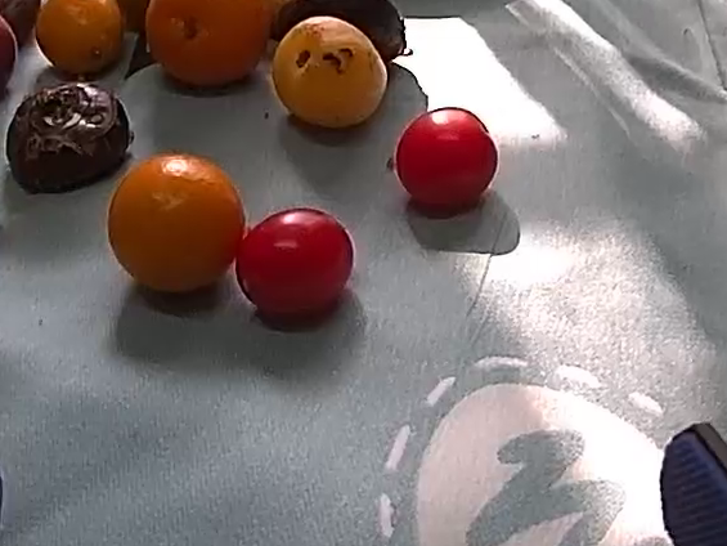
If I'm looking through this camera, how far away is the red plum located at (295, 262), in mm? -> Close to 202 millimeters.
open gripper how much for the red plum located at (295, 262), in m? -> Something like 0.031 meters.
